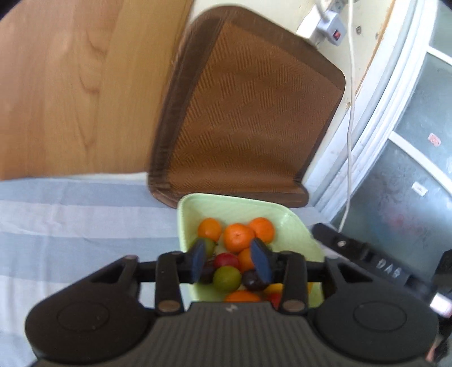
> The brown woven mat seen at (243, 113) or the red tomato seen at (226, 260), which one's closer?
That's the red tomato.
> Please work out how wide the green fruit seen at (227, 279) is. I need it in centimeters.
2.7 cm
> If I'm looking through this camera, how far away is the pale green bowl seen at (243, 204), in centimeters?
I'd say 28.4 cm.
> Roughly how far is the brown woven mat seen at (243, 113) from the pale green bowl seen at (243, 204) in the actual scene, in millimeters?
My estimate is 149 mm.
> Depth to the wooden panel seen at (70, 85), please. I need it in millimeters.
Approximately 186 mm.
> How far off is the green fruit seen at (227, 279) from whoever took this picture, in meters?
That's 0.185 m.
